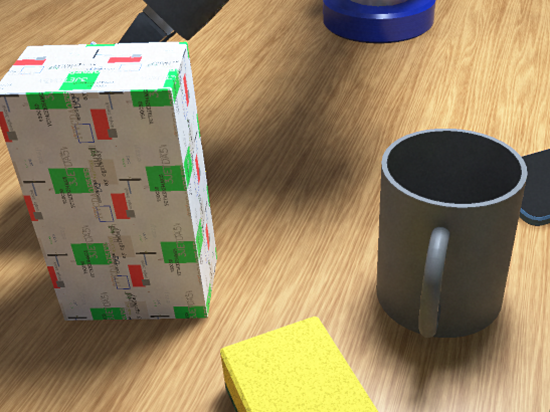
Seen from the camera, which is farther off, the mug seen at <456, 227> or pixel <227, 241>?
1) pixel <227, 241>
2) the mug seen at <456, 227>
1
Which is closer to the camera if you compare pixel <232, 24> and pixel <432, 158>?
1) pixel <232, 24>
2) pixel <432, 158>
2
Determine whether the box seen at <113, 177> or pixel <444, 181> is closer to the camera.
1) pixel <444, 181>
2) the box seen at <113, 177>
2
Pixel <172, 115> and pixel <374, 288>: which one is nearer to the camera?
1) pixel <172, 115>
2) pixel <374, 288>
1
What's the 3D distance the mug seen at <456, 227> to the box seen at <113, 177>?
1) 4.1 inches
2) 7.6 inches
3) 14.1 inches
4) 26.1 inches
2
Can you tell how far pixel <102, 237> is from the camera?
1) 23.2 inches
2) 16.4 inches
2
